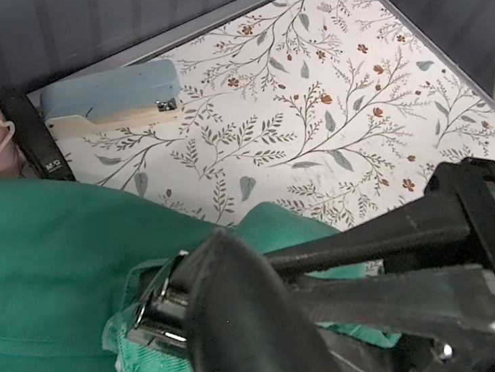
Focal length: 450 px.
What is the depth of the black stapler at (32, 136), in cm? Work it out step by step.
Real size ≈ 10.7 cm
Opposite edges: (5, 88), (57, 180)
Size in pixels = √((57 − 5)² + (180 − 88)²) = 106 px
Distance from the camera = focal length × real size / size in pixels = 450 × 10.7 / 106 = 45.4 cm
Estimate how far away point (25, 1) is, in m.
0.456
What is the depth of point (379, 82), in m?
0.652
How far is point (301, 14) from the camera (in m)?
0.684
